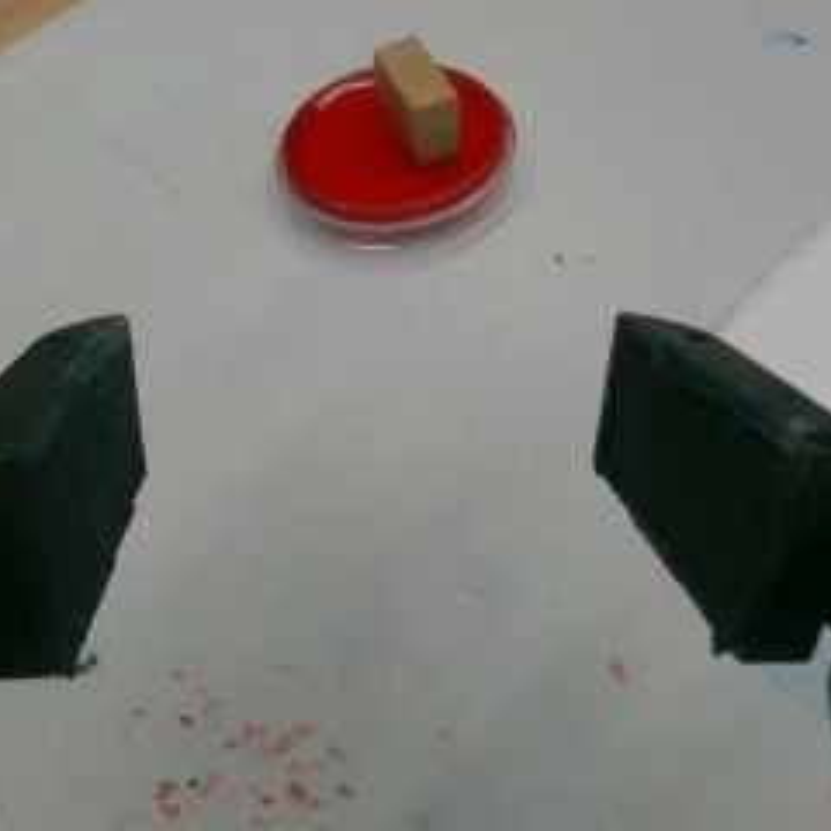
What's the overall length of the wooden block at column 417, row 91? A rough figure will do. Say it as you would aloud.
Four centimetres.
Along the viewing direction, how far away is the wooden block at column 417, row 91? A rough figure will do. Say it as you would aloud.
Twenty-three centimetres.
